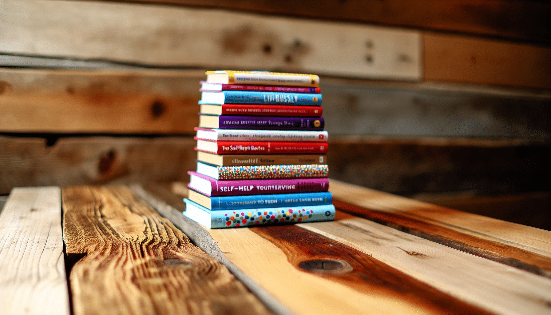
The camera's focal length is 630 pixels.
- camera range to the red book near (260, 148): 100.4 centimetres
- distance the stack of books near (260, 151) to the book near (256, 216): 10.4 centimetres
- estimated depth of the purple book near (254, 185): 100.0 centimetres
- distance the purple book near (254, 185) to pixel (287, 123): 11.6 centimetres
